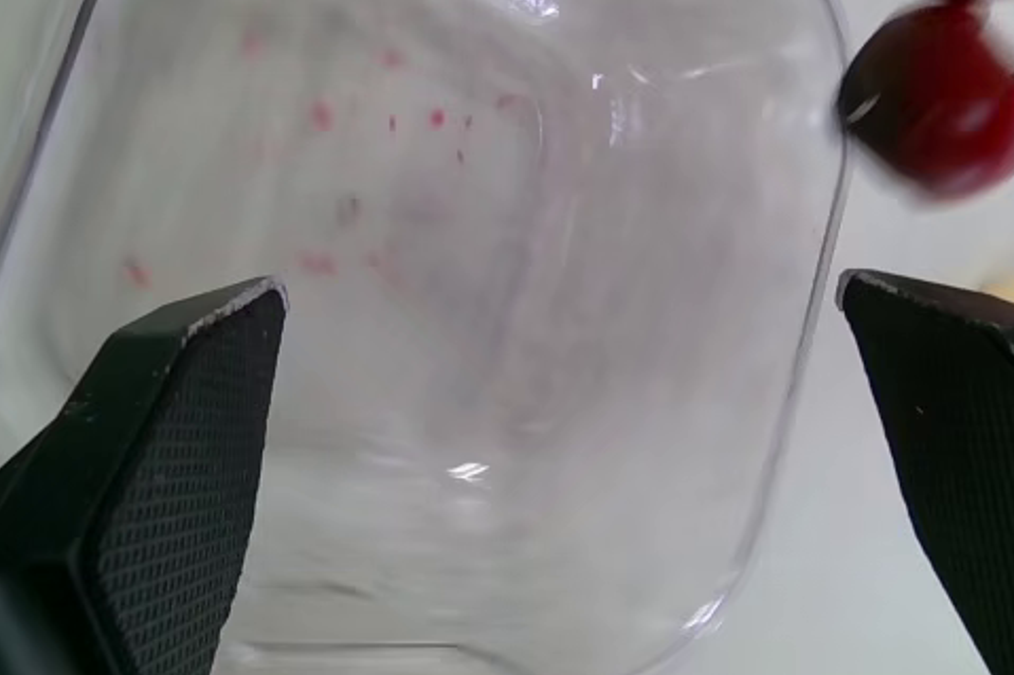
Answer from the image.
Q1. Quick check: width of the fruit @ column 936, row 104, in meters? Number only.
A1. 0.027

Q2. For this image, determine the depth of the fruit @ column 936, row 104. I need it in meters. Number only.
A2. 0.115

